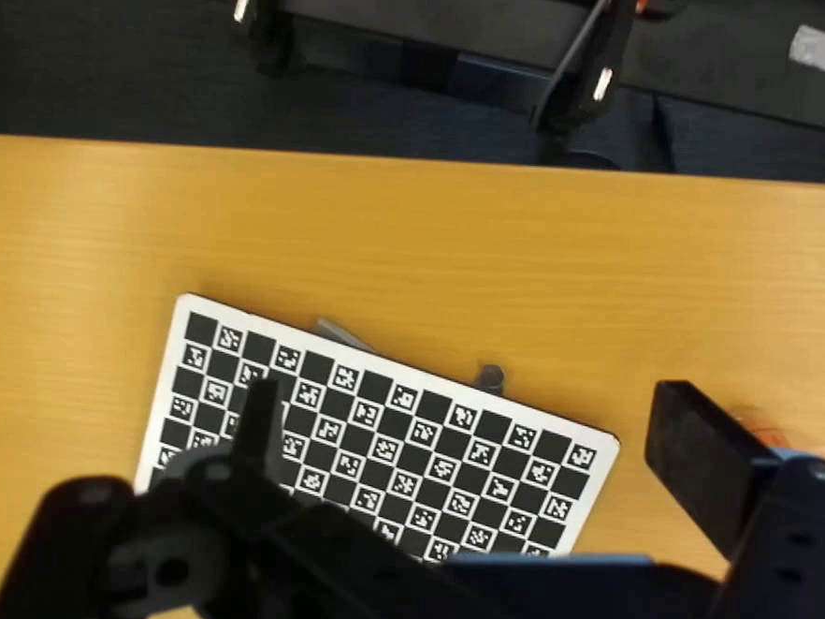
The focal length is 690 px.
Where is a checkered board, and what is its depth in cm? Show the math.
Pixel: (470, 475)
Endpoints: (156, 391), (596, 495)
Apparent size = √((596 - 156)² + (495 - 391)²) = 452 px
Actual size ≈ 30.1 cm
Depth = focal length · actual size / apparent size = 690 · 30.1 / 452 = 45.9 cm
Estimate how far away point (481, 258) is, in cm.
44.3
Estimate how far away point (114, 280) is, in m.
0.478
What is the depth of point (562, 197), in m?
0.429
